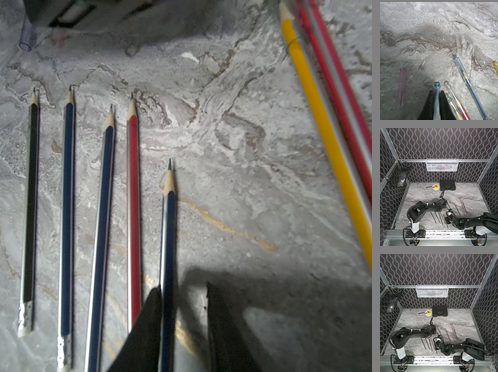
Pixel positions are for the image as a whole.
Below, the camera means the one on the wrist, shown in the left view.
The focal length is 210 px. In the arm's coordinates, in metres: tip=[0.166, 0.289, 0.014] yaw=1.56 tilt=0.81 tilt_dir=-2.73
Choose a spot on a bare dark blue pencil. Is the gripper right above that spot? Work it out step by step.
Bare dark blue pencil: at (169, 225)
Going straight down, the gripper lands at: (194, 296)
Error right in the image ≈ -0.013 m
Error up in the image ≈ 0.032 m
Image right, in the arm's axes = (cos(yaw), sin(yaw)) = (cos(1.56), sin(1.56)) = (0.011, 1.000)
Image up, in the arm's axes = (-sin(yaw), cos(yaw)) = (-1.000, 0.011)
Move = error right · image right + error up · image up = -0.013 · (0.011, 1.000) + 0.032 · (-1.000, 0.011) = (-0.032, -0.013) m
Target = tip + move = (0.166, 0.289) + (-0.032, -0.013) = (0.134, 0.276) m
Length of the move = √((-0.032)² + (-0.013)²) = 0.035 m
Lined up (within 0.02 m)? 0.035 ≥ 0.02, so no
